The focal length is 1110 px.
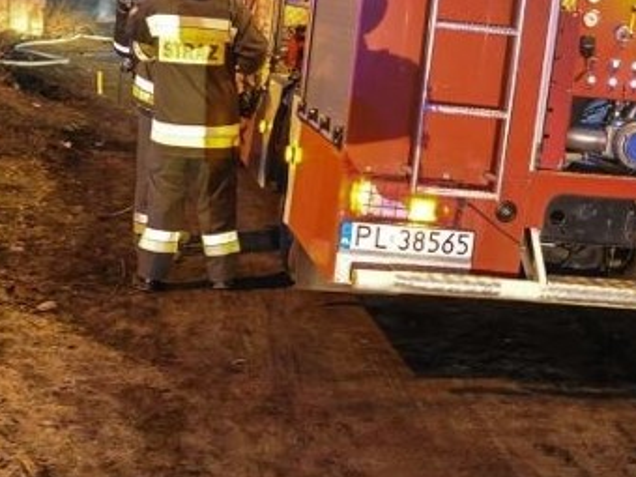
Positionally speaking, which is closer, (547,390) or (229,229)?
(547,390)

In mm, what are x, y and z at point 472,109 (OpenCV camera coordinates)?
(646, -549, 4764)

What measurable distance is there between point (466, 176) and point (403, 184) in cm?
30

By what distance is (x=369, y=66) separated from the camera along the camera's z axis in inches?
183

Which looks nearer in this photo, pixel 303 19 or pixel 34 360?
pixel 34 360

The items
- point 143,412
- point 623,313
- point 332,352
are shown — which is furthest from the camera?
point 623,313

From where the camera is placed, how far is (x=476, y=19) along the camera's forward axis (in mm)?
4681

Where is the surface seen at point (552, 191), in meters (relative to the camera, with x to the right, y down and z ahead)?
(1.01, -0.21, 4.93)

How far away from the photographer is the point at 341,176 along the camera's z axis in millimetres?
4787

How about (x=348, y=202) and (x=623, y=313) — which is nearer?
(x=348, y=202)

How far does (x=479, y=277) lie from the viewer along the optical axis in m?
4.76

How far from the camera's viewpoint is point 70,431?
4392 mm

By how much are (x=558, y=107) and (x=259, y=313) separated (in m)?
2.05

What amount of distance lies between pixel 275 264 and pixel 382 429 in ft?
8.44

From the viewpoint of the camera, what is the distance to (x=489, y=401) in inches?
203

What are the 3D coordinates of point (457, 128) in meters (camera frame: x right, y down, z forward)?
(0.59, -0.47, 4.78)

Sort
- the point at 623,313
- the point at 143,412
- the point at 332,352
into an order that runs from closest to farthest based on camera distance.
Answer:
1. the point at 143,412
2. the point at 332,352
3. the point at 623,313

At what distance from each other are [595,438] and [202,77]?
2.80 metres

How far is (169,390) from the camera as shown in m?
4.96

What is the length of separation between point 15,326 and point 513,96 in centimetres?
269

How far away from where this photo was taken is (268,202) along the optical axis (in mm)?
8910

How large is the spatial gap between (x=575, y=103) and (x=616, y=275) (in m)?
0.84

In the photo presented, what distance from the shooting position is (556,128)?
501cm
